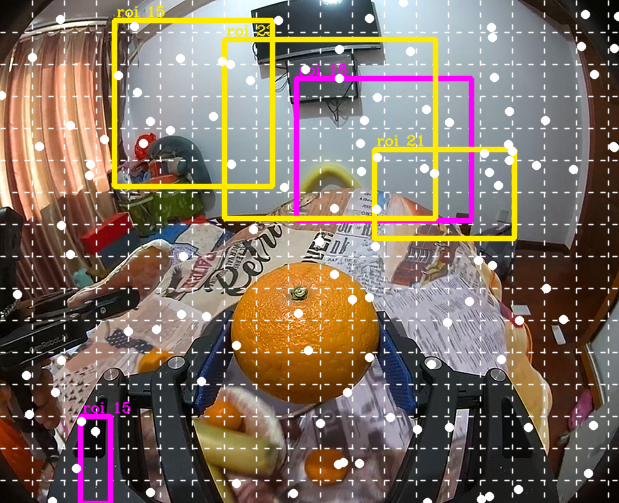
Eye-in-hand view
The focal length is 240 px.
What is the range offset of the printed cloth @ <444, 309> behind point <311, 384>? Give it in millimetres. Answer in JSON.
{"result_mm": 226}
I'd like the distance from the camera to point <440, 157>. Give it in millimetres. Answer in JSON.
{"result_mm": 1190}
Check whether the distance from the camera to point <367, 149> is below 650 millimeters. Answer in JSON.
{"result": false}
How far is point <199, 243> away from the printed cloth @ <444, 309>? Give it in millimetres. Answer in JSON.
{"result_mm": 945}
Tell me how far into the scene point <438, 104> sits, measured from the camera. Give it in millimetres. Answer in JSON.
{"result_mm": 1018}
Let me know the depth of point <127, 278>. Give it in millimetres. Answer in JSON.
{"result_mm": 156}
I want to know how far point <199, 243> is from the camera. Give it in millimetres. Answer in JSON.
{"result_mm": 970}
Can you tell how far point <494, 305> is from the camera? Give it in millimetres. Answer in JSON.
{"result_mm": 312}
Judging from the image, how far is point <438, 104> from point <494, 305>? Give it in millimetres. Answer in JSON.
{"result_mm": 1283}
